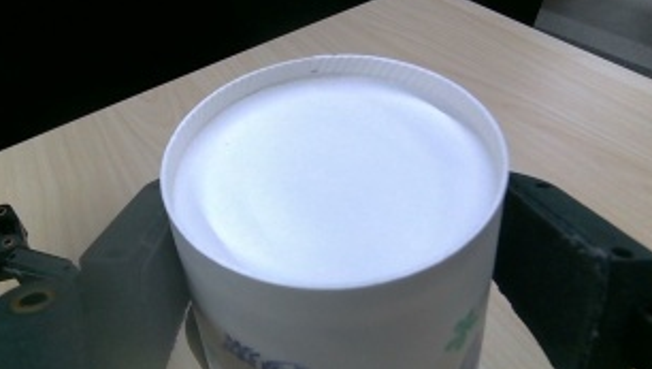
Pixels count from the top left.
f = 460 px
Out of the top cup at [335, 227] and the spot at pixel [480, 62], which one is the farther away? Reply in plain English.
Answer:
When the top cup at [335, 227] and the spot at pixel [480, 62] are compared by camera distance, the farther is the spot at pixel [480, 62].
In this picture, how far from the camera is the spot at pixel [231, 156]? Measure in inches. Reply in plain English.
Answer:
The spot at pixel [231, 156] appears at a camera distance of 3.2 inches.
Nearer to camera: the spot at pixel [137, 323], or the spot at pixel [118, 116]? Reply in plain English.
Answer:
Between the spot at pixel [137, 323] and the spot at pixel [118, 116], the one that comes first in depth is the spot at pixel [137, 323].
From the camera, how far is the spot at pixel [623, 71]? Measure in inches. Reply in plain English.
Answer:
Judging by eye, the spot at pixel [623, 71] is 15.6 inches from the camera.
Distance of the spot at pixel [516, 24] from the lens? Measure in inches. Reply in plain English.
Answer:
The depth of the spot at pixel [516, 24] is 18.1 inches.
